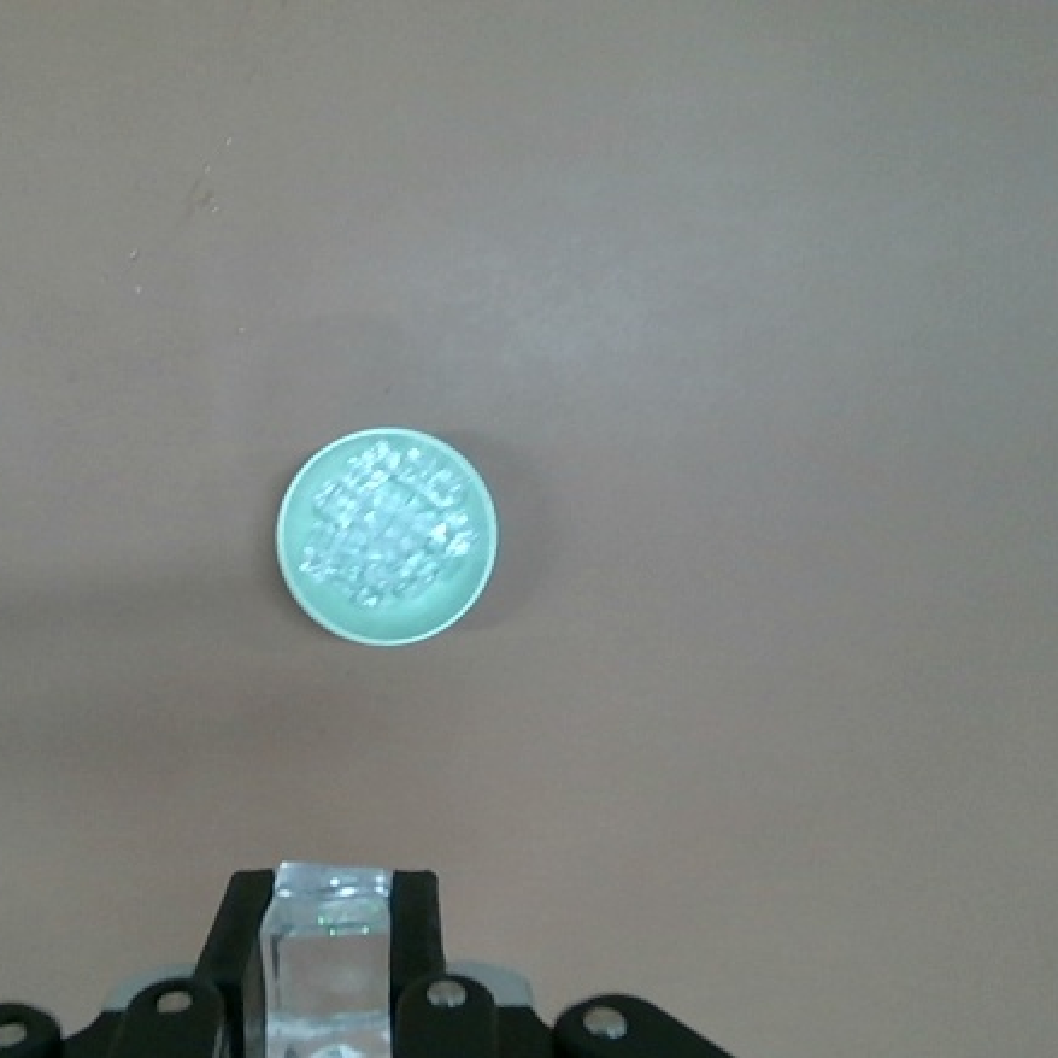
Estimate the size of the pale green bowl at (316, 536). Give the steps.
True span ≈ 13.6 cm
Opposite edges: (278, 537), (497, 537)
Apparent span = 497 - 278 = 219 px
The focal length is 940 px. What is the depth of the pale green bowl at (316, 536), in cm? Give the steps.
Depth = focal length × true span / apparent span = 940 × 13.6 / 219 = 58.4 cm
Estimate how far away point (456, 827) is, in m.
0.658
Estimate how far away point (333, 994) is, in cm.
14.8
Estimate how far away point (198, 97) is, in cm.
58.1
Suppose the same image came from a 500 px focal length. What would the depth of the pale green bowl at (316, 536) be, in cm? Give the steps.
Depth = focal length × true span / apparent span = 500 × 13.6 / 219 = 31.1 cm
